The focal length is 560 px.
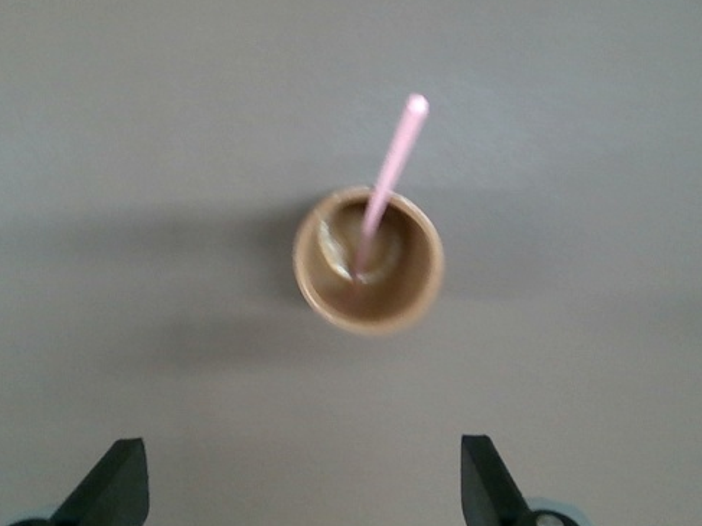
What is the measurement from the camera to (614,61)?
41.6cm

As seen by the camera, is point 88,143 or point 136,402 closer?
point 88,143

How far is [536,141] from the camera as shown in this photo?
42.4 cm

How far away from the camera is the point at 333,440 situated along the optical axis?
1.495 feet

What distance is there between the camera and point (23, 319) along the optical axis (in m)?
0.437

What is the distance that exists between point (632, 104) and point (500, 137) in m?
0.103

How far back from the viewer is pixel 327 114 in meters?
0.419

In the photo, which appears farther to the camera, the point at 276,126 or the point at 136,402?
the point at 136,402

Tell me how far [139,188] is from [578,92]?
0.343 m

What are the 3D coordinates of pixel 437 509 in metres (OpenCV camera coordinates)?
(0.071, 0.203, 0.465)

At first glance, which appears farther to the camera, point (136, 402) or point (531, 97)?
point (136, 402)

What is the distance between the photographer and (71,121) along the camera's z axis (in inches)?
16.36

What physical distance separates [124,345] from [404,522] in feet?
0.886

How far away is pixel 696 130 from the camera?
0.425 metres

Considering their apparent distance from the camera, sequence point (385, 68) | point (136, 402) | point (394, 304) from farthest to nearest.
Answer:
1. point (136, 402)
2. point (385, 68)
3. point (394, 304)

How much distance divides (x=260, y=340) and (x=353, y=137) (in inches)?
6.88

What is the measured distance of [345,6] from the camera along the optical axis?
40.7 cm

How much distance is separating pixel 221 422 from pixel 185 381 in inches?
1.76

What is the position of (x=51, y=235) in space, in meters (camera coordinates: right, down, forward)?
(-0.234, -0.021, 0.428)

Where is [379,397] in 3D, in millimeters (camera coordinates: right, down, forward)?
(23, 107, 452)

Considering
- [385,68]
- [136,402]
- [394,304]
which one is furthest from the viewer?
[136,402]

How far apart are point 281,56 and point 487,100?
0.520 ft

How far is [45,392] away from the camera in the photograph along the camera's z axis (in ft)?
1.461
